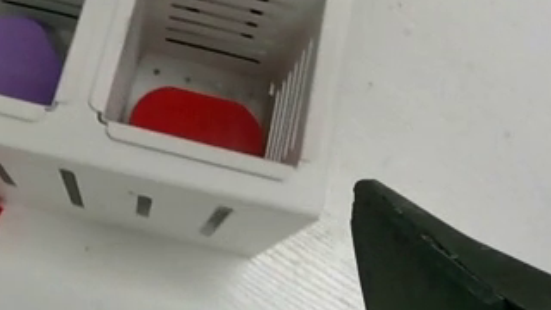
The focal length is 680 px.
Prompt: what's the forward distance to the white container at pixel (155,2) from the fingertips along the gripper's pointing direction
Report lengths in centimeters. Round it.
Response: 16 centimeters more.

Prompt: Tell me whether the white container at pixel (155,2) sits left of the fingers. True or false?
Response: True

